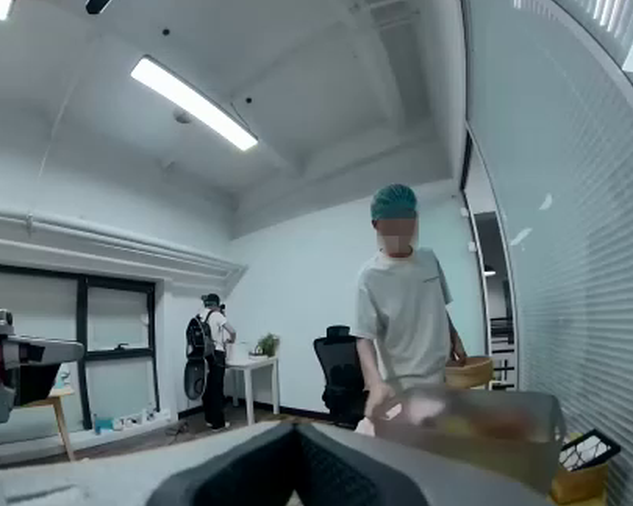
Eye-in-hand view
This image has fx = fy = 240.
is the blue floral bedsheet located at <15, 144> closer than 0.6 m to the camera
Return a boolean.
no blue floral bedsheet in this image
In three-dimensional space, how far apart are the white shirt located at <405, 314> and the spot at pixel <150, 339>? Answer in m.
around 3.27 m
